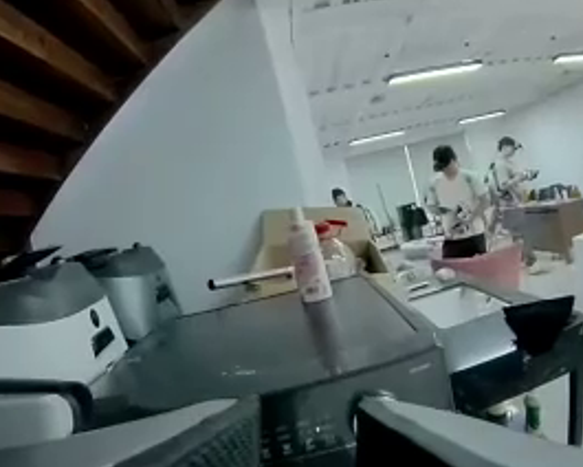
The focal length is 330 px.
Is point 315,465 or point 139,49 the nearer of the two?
point 315,465

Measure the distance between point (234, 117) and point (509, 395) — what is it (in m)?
1.771

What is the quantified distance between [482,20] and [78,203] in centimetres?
396.4

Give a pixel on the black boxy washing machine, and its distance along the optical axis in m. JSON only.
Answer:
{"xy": [254, 344], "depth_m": 0.564}

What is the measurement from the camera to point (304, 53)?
9.956ft

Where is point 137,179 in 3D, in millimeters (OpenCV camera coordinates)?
(-870, -304, 1777)

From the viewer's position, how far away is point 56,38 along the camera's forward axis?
1165 millimetres

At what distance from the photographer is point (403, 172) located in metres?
5.018

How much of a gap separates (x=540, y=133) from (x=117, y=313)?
246.49 inches

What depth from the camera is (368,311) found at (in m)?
0.590

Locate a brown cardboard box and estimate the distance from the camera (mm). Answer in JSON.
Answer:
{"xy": [276, 230], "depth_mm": 1728}

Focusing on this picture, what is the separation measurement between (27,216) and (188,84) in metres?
1.237

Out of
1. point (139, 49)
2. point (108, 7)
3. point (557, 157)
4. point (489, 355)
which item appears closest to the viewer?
point (489, 355)

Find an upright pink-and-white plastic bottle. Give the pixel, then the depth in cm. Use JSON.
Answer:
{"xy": [309, 256], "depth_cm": 73.6}

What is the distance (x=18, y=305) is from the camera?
2.046 feet

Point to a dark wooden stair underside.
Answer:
(7, 42)

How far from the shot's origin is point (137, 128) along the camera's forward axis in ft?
5.749

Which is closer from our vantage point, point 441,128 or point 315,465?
point 315,465

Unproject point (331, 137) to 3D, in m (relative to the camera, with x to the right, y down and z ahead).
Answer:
(0.573, -1.394, 4.717)

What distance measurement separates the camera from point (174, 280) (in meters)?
1.835

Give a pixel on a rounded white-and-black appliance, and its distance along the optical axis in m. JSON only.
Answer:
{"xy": [16, 320], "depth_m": 0.603}

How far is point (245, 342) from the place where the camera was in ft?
1.938
